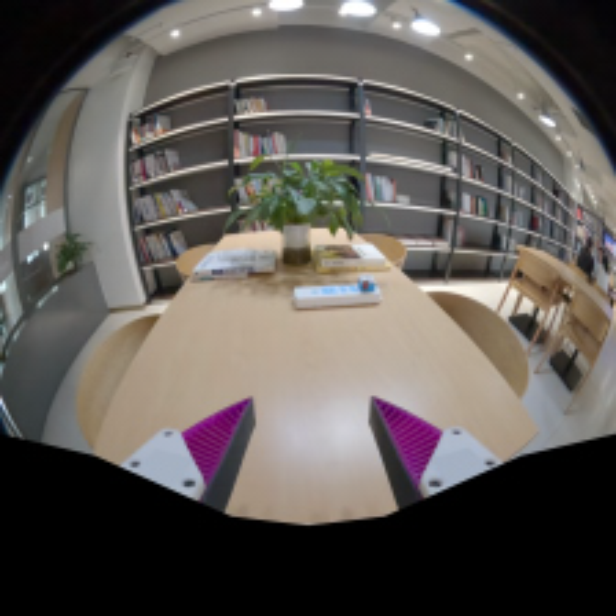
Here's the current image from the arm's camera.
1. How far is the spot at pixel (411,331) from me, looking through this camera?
Estimated at 44.8 centimetres.
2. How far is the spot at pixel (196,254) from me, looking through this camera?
Estimated at 104.5 centimetres.
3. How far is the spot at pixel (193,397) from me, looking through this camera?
Estimated at 31.3 centimetres.
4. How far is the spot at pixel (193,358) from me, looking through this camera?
Estimated at 38.8 centimetres.
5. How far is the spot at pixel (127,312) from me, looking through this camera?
Estimated at 202.7 centimetres.
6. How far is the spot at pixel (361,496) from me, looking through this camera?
Estimated at 19.2 centimetres.
